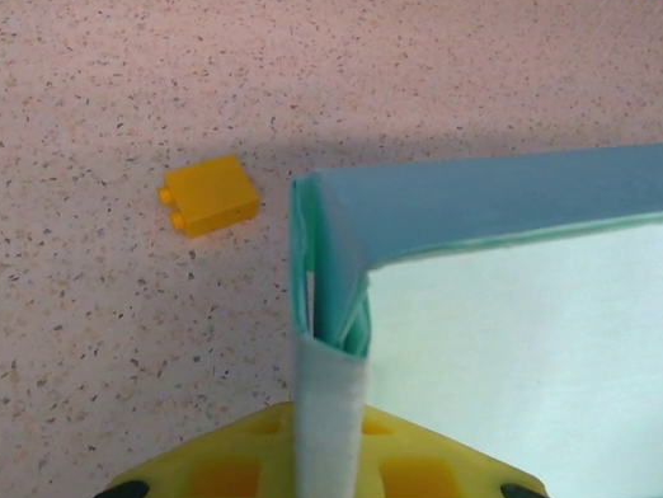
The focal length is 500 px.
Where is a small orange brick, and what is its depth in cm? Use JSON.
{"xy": [210, 196], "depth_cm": 24.1}
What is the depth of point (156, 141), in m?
0.27
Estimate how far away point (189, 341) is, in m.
0.22
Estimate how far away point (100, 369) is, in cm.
20.5
